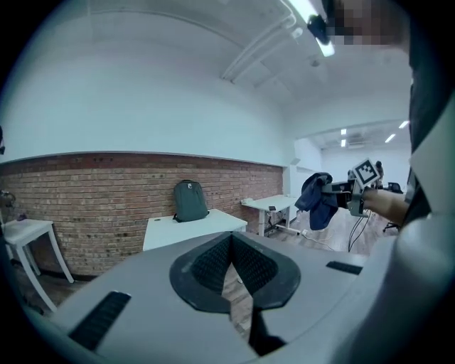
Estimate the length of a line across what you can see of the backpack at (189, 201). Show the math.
Physical span ≈ 28.6 cm
Endpoints: (175, 201), (205, 201)
Span in the image = 205 - 175 = 30 px
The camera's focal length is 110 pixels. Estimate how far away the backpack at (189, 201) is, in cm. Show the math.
Distance from the camera = focal length × physical span / span in the image = 110 × 28.6 / 30 = 104.9 cm
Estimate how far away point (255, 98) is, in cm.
169.9
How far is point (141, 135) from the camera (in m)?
0.77
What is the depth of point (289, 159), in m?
2.26
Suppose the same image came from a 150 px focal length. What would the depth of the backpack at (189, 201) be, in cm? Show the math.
Distance from the camera = focal length × physical span / span in the image = 150 × 28.6 / 30 = 143.0 cm
